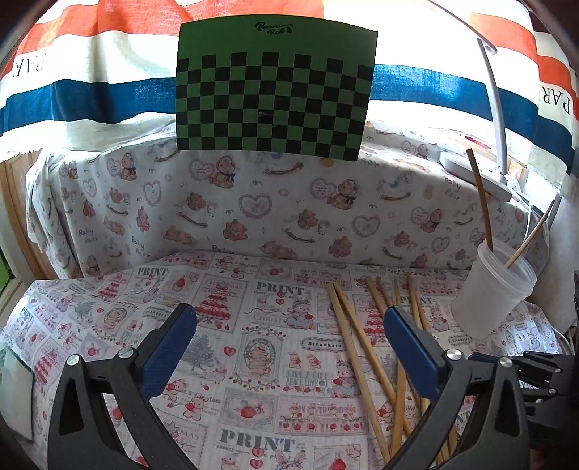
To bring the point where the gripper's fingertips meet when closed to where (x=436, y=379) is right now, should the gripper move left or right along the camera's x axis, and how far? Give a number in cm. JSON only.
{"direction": "right", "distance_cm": 5.2}

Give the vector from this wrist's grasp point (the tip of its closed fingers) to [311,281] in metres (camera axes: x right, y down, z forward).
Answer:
(0.028, 0.013, 0.133)

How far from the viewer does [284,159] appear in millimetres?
213

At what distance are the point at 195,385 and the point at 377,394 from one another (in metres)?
0.15

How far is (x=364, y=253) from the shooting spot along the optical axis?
0.28 meters

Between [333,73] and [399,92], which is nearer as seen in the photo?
[333,73]

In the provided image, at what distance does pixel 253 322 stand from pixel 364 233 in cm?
16.7

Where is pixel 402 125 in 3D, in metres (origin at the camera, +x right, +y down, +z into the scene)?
(0.181, -0.184, 0.284)

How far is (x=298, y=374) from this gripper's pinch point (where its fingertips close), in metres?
0.09

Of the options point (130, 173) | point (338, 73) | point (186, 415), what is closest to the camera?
point (186, 415)

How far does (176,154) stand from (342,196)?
0.621 ft

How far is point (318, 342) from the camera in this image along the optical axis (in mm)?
195

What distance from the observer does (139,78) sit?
166mm

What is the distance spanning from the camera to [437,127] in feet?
0.90

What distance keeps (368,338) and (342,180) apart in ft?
0.55

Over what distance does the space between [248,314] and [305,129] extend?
7.23 inches

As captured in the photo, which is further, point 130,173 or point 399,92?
point 399,92

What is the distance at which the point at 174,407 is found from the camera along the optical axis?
0.12m

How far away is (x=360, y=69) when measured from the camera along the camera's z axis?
13.8cm

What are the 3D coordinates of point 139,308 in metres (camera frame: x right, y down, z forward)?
(-0.171, 0.078, 0.205)

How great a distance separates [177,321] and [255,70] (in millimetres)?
187

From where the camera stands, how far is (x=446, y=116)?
0.26 meters

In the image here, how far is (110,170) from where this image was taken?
211 millimetres

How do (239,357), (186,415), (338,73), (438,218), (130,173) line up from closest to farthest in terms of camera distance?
(186,415) < (338,73) < (239,357) < (130,173) < (438,218)

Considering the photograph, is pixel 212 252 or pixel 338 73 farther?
pixel 212 252

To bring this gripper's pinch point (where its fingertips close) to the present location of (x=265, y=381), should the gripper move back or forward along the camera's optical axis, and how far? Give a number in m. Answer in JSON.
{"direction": "forward", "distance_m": 0.026}

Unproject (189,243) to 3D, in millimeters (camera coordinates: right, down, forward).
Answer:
(-130, 3, 274)
